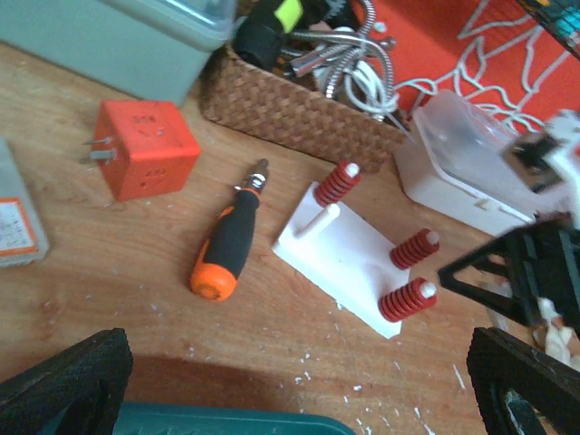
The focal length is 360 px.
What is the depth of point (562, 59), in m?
0.58
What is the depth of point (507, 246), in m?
0.23
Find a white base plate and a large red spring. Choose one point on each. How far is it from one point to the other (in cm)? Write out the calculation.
White base plate: pixel (345, 260), depth ≈ 38.0 cm
Large red spring: pixel (421, 245), depth ≈ 39.3 cm
Difference in the image plane ≈ 8.8 cm
Depth difference = 39.3 - 38.0 = 1.3 cm
Straight-line distance = √(difference in the image plane² + depth difference²) = √(8.8² + 1.3²) = 8.9 cm
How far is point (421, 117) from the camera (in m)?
0.57
